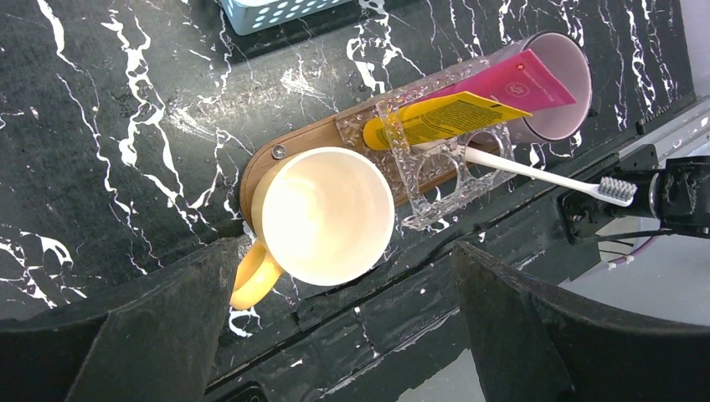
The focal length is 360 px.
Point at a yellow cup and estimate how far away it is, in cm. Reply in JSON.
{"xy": [316, 253], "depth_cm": 22.2}
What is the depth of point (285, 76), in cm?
32.2
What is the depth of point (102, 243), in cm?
27.8
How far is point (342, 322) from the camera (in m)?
0.363
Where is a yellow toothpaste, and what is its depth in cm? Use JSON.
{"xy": [442, 117], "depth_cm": 21.3}
